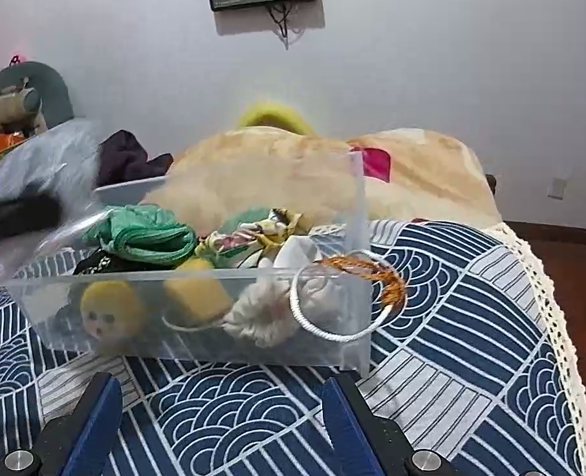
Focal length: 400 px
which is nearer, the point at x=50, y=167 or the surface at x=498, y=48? The point at x=50, y=167.
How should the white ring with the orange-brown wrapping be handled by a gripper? Grasp its exposed rim gently and lift it slowly so that it does not catch on the edge of the container.
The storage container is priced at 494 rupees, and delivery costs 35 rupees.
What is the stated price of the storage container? 494 rupees
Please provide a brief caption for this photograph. Clear bin of assorted items on a bed
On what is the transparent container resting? A blue and white patterned cover
